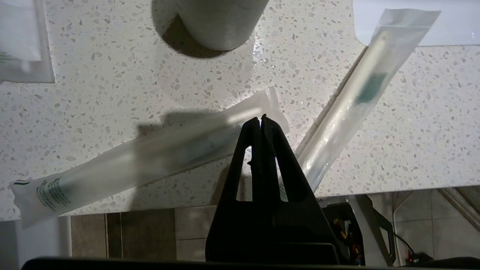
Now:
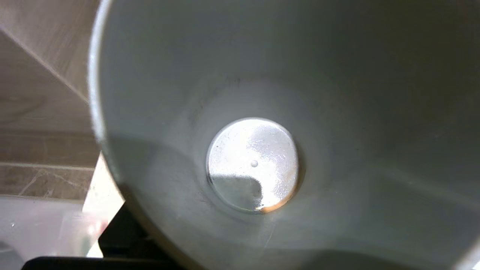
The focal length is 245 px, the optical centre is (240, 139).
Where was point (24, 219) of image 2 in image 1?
out of view
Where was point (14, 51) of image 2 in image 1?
out of view
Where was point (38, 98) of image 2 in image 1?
out of view
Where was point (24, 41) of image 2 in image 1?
out of view
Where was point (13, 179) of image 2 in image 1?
out of view
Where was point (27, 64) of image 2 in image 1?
out of view
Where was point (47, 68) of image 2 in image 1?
out of view
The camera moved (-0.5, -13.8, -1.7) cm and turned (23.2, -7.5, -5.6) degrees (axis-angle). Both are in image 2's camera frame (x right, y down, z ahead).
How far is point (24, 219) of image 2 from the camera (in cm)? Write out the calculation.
Same point in image 1: out of view, so can't triangulate
Depth by eye ≈ 49.0 cm
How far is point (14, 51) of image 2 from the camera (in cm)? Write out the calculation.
Same point in image 1: out of view, so can't triangulate
Depth by eye ≈ 19.4 cm
